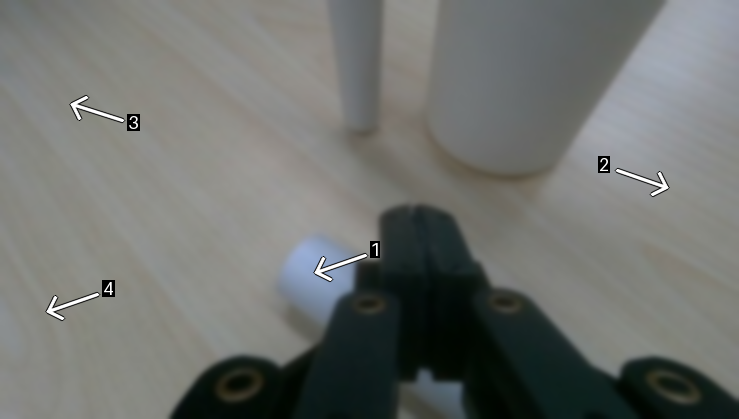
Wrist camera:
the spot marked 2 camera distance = 18 cm
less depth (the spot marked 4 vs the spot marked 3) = The spot marked 4
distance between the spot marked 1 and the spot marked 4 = 10 cm
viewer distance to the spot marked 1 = 13 cm
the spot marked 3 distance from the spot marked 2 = 29 cm
